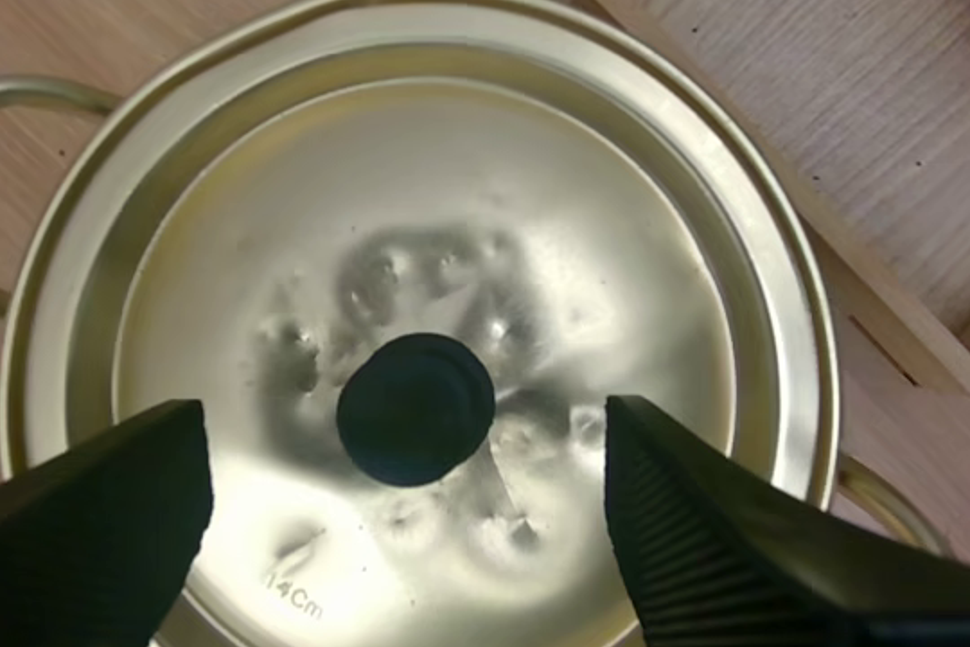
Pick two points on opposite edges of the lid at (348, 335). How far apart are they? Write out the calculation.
True span ≈ 16.7 cm
Edge pixels: (9, 337), (828, 333)
Span in the image = √((828 - 9)² + (337 - 333)²) = 819 px
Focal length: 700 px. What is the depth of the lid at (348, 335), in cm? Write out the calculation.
Distance from the camera = focal length · true span / span in the image = 700 · 16.7 / 819 = 14.3 cm
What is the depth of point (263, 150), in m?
0.146
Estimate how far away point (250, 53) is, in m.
0.142
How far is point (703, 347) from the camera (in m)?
0.145
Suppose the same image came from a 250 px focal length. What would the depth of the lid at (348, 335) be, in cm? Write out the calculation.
Distance from the camera = focal length · true span / span in the image = 250 · 16.7 / 819 = 5.1 cm
